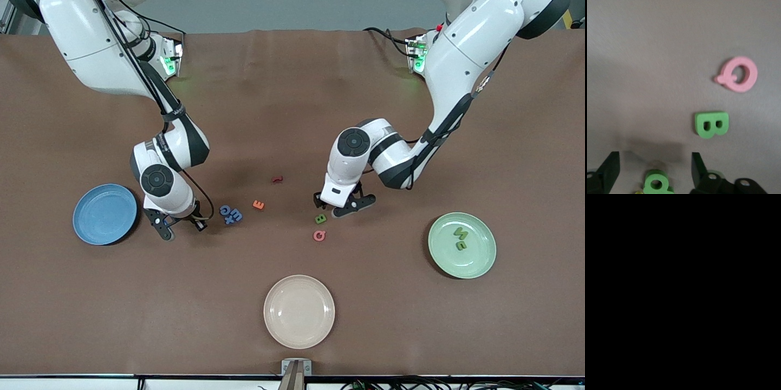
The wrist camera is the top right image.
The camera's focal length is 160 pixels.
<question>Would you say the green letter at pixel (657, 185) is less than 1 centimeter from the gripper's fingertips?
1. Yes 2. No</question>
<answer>2</answer>
